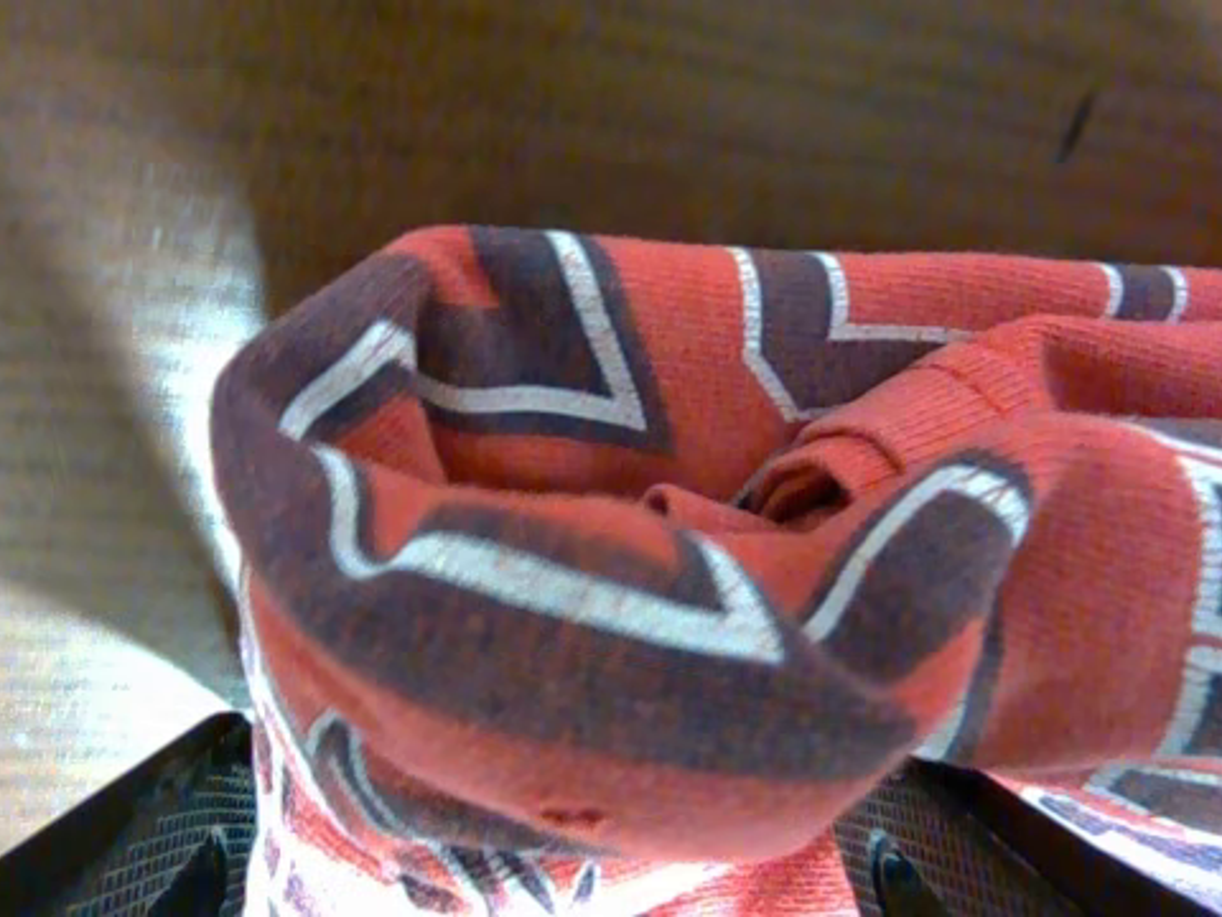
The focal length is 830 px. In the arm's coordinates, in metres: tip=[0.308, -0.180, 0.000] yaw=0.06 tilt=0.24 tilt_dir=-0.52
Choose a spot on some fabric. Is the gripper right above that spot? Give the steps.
Fabric: at (1024, 475)
Where the gripper would land: (536, 754)
Offset right in the picture: about 0.035 m
Offset up in the picture: about 0.045 m
Picture right, in the arm's axes = (cos(yaw), sin(yaw)) = (cos(0.06), sin(0.06)) = (0.998, 0.060)
Picture up, in the arm's axes = (-sin(yaw), cos(yaw)) = (-0.060, 0.998)
Move = offset right * picture right + offset up * picture up = 0.035 * (0.998, 0.060) + 0.045 * (-0.060, 0.998) = (0.032, 0.047) m
New position = tip + move = (0.308, -0.180) + (0.032, 0.047) = (0.340, -0.133) m
Distance to move = sqrt(0.032^2 + 0.047^2) = 0.057 m
Lined up (within 0.02 m)? 0.057 >= 0.02, so no
